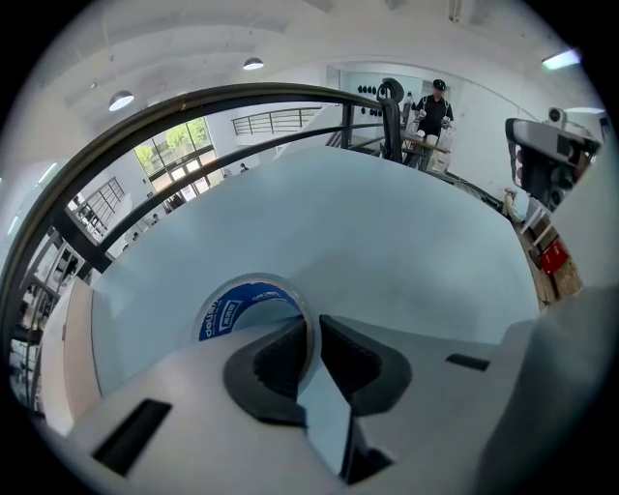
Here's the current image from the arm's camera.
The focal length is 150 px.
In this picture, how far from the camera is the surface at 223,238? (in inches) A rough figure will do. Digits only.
8
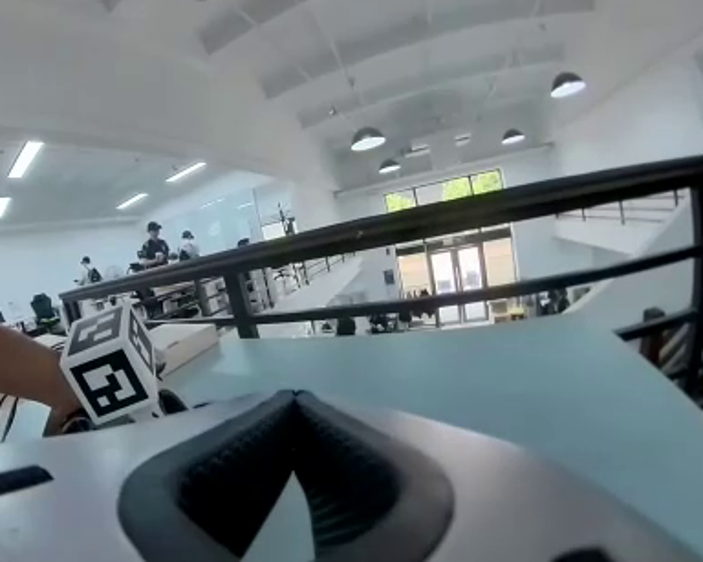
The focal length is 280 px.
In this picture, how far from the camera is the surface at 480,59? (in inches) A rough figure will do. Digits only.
161
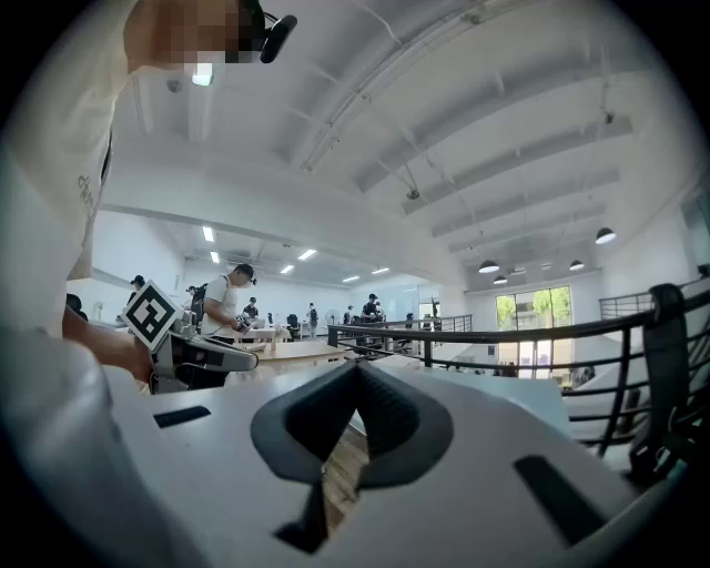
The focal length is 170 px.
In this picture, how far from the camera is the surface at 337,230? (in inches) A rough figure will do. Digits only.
109
